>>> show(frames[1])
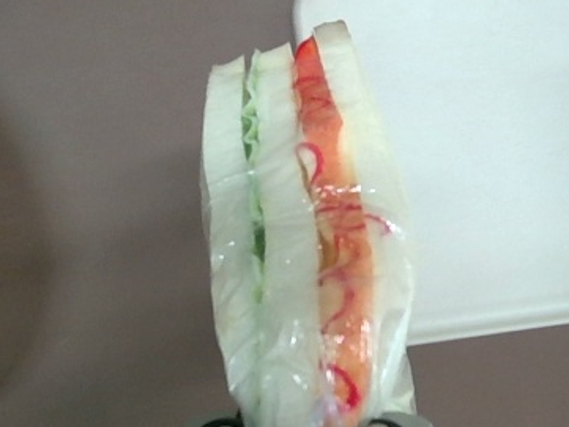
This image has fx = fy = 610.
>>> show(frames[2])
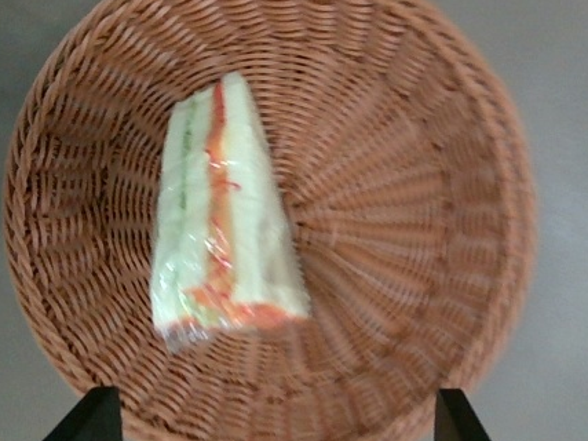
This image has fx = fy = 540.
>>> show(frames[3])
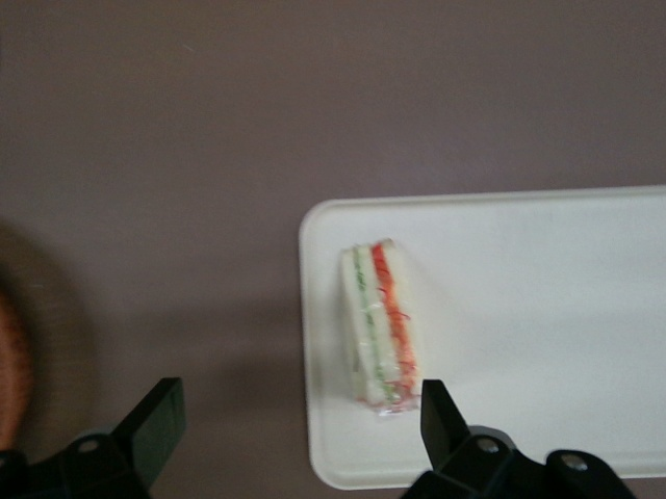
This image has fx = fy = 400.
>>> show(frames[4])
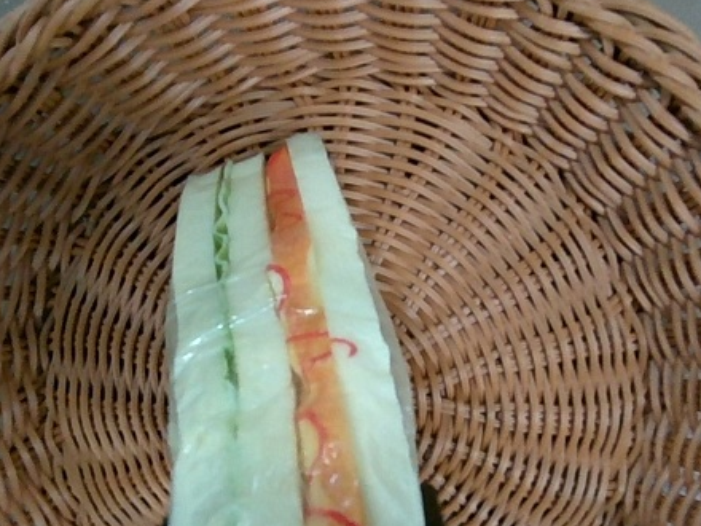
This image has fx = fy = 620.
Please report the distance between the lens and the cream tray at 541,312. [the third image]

The camera is separated from the cream tray at 541,312 by 14.6 in.

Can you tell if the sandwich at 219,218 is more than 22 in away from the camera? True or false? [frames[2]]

False

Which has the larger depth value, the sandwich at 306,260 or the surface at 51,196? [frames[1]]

Comparing how far the sandwich at 306,260 and the surface at 51,196 are from the camera, the farther is the surface at 51,196.

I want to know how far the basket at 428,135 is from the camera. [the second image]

The distance from the camera to the basket at 428,135 is 12.4 in.

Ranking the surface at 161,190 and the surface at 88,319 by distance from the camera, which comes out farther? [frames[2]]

Ranking the surface at 161,190 and the surface at 88,319 by depth, the farther comes out as the surface at 88,319.

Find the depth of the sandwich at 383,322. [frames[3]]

The distance from the camera to the sandwich at 383,322 is 12.2 in.

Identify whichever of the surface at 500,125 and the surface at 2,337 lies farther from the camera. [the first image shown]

Of the two, the surface at 500,125 and the surface at 2,337, the farther is the surface at 2,337.

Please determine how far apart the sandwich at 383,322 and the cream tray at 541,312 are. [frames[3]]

A straight line from the sandwich at 383,322 to the cream tray at 541,312 would be 6.5 in long.

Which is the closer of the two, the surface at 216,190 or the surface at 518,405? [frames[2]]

Comparing the surface at 216,190 with the surface at 518,405, the nearer to the camera is the surface at 216,190.

